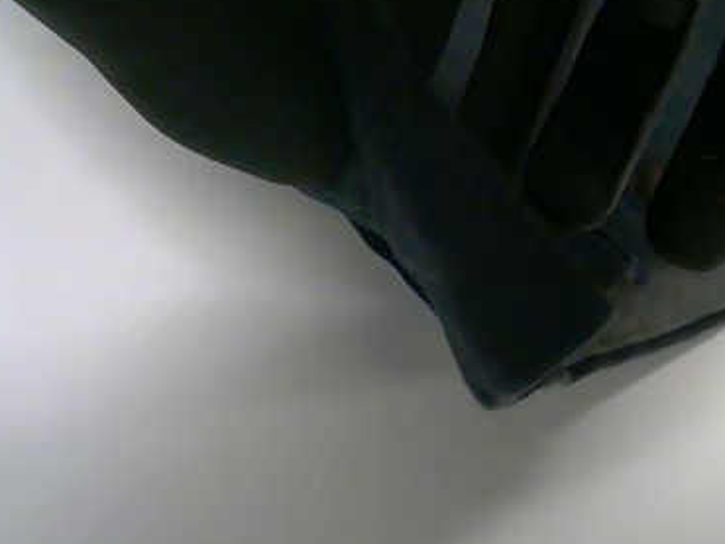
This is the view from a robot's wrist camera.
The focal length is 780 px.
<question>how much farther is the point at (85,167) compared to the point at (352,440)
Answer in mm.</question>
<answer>39 mm</answer>
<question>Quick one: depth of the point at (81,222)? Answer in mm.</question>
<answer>275 mm</answer>
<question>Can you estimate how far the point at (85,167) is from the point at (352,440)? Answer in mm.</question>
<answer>134 mm</answer>
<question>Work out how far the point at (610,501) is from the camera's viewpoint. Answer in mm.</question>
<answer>231 mm</answer>
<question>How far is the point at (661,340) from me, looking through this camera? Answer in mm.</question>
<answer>249 mm</answer>
